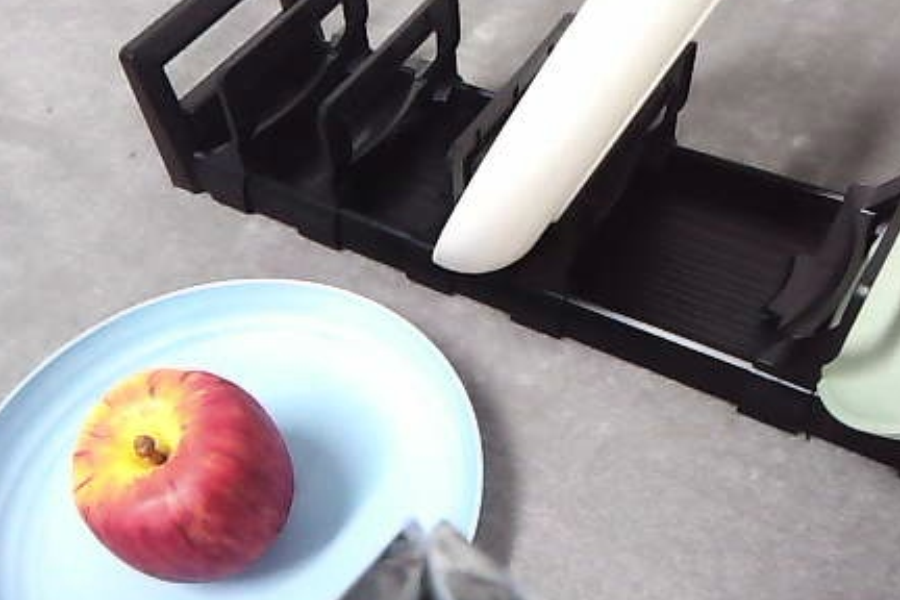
1. Check whether the width of the apple at column 184, row 471 is under 7 inches. Answer yes or no.
Yes
2. Is the blue plate at column 348, row 392 farther from the camera than the apple at column 184, row 471, or is it the other way around? Reply in plain English.
Of the blue plate at column 348, row 392 and the apple at column 184, row 471, the one sitting further away is the blue plate.
